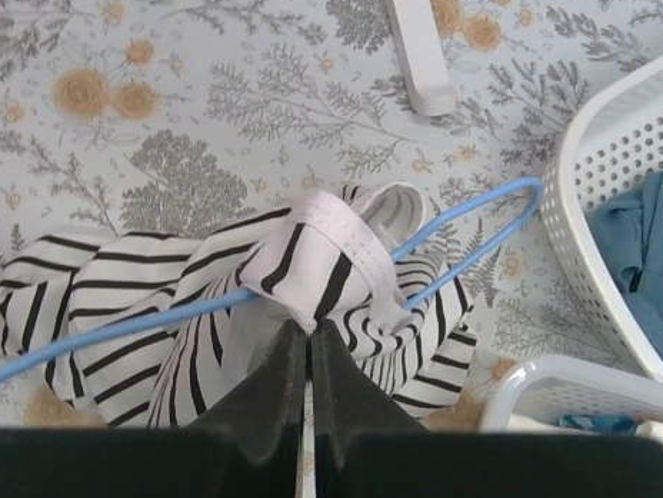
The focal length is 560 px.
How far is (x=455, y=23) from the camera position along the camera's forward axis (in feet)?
1.516

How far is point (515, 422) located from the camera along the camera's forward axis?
39.7 centimetres

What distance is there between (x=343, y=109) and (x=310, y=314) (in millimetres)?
322

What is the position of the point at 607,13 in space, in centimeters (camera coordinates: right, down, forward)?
(23.2, -19.8, 47.8)

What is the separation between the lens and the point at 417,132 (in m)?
0.449

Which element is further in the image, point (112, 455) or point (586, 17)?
point (586, 17)

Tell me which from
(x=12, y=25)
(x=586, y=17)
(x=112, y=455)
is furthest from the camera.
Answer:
(x=586, y=17)

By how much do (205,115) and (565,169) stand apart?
0.262 metres

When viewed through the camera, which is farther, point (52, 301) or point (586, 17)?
point (586, 17)

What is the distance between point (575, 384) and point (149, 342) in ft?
0.867

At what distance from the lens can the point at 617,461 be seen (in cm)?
3.3

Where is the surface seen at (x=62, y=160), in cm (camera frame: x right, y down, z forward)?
(-20.4, -6.6, 41.8)

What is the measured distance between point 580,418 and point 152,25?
0.439 meters

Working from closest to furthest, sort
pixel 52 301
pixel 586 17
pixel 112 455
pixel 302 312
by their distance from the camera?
pixel 112 455
pixel 302 312
pixel 52 301
pixel 586 17

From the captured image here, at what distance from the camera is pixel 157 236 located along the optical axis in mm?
404

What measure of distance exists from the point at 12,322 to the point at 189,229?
13.6 cm

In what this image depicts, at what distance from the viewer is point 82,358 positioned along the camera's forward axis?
0.349m

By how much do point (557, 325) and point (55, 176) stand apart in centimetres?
40.4

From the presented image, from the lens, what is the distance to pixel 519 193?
45.3 cm

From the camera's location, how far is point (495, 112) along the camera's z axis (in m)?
0.458

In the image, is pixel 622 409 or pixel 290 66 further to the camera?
pixel 290 66

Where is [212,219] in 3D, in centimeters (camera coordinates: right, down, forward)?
(-9.1, -2.2, 42.4)

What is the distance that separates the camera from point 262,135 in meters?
0.436
